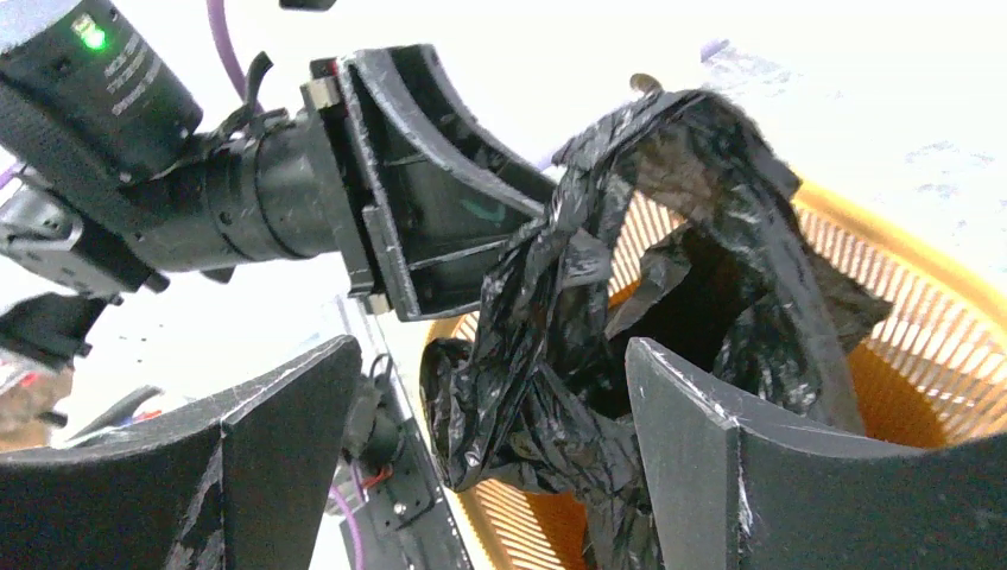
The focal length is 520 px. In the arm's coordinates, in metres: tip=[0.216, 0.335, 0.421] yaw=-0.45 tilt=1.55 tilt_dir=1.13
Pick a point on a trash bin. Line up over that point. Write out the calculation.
Trash bin: at (928, 367)
Where the gripper would land: (574, 442)
Offset right in the image ~ 0.162 m
Offset up in the image ~ 0.053 m
Image right, in the arm's axes = (cos(yaw), sin(yaw)) = (cos(-0.45), sin(-0.45)) = (0.900, -0.435)
Image up, in the arm's axes = (-sin(yaw), cos(yaw)) = (0.435, 0.900)
Move = offset right * image right + offset up * image up = 0.162 * (0.900, -0.435) + 0.053 * (0.435, 0.900) = (0.169, -0.023) m
New position = tip + move = (0.216, 0.335) + (0.169, -0.023) = (0.385, 0.312) m
Length of the move = sqrt(0.169**2 + (-0.023)**2) = 0.171 m
Lined up before moving (within 0.02 m)? 0.171 >= 0.02, so no
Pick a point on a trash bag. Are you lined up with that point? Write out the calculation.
Trash bag: at (526, 398)
Where the gripper would land: (574, 442)
Offset right in the image ~ -0.012 m
Offset up in the image ~ 0.013 m
Image right, in the arm's axes = (cos(yaw), sin(yaw)) = (cos(-0.45), sin(-0.45)) = (0.900, -0.435)
Image up, in the arm's axes = (-sin(yaw), cos(yaw)) = (0.435, 0.900)
Move = offset right * image right + offset up * image up = -0.012 * (0.900, -0.435) + 0.013 * (0.435, 0.900) = (-0.005, 0.017) m
New position = tip + move = (0.216, 0.335) + (-0.005, 0.017) = (0.211, 0.352) m
Length of the move = sqrt((-0.005)**2 + 0.017**2) = 0.018 m
Lined up (within 0.02 m)? 0.018 < 0.02, so yes
